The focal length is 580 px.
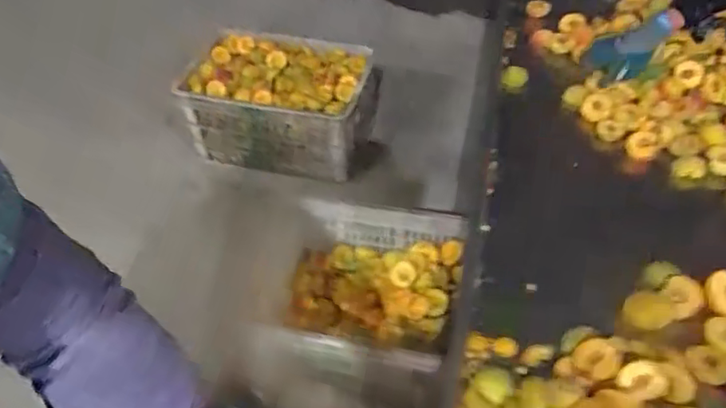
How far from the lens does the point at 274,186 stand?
164.4cm

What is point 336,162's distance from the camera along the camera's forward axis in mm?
1648

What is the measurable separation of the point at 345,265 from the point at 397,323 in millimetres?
210

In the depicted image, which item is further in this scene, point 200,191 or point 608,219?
point 200,191

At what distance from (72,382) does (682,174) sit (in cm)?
119.8

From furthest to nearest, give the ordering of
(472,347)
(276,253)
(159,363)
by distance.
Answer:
(276,253) → (472,347) → (159,363)

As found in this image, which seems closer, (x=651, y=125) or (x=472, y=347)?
(x=472, y=347)

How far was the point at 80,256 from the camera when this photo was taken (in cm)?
37.7

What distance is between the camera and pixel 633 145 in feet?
4.020

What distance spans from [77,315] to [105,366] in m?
0.036

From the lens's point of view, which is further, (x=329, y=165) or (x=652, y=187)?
(x=329, y=165)

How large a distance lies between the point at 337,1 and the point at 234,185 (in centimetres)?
110.6

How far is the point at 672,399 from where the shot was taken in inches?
31.45

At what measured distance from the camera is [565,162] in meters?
1.353

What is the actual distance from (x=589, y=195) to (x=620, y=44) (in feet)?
1.207

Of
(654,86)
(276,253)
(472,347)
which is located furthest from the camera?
(276,253)

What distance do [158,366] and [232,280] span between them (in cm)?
119.0

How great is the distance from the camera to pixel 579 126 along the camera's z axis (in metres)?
1.341

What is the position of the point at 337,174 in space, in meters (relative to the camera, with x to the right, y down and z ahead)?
(-0.073, -0.084, 1.674)

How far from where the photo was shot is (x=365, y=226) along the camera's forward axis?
53.77 inches

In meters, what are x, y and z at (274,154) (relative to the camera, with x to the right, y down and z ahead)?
(-0.257, -0.145, 1.682)

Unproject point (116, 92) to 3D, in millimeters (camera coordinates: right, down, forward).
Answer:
(-850, -386, 1984)

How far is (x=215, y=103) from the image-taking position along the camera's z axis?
1599mm
